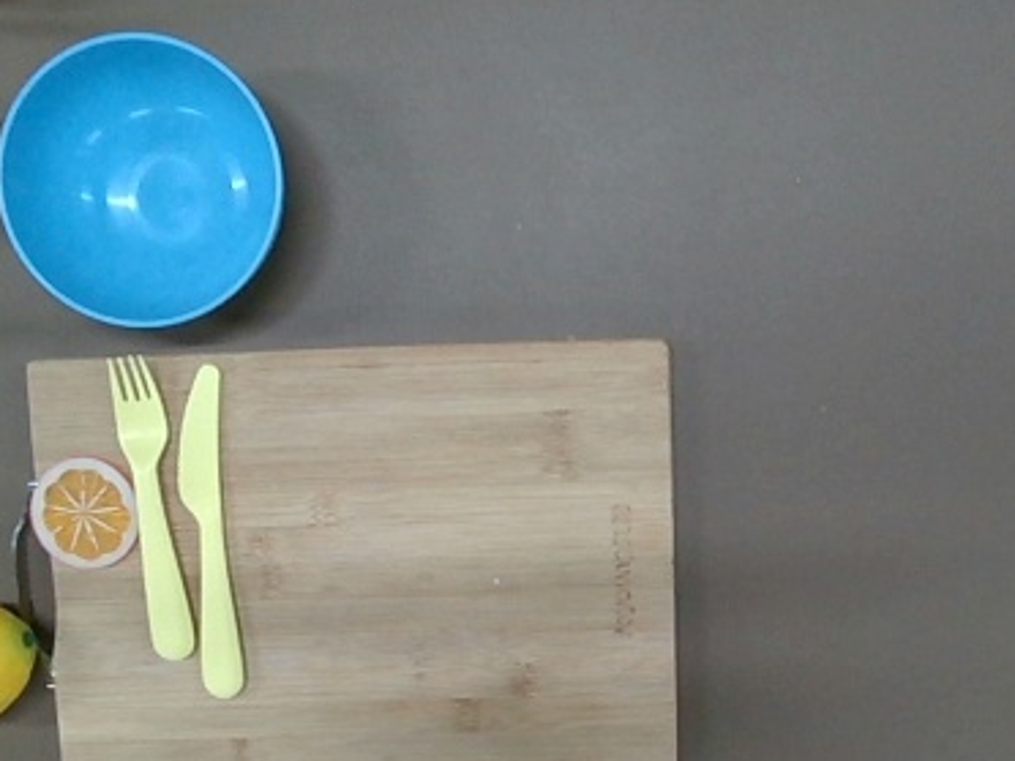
Input: Set the gripper width for the orange at 85,503: how wide is it? Spell it out.
Output: five centimetres
